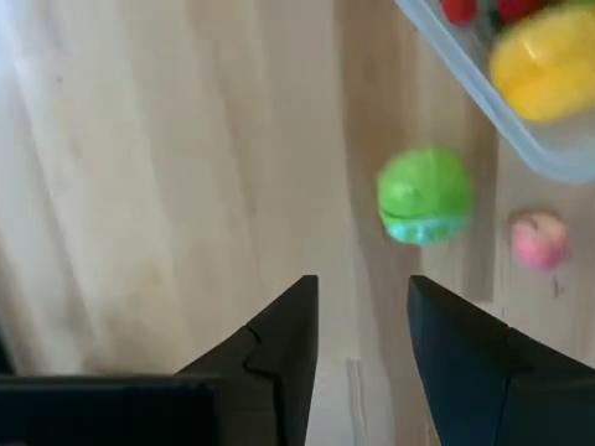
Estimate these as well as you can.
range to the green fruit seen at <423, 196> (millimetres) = 204
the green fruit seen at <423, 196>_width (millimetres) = 49
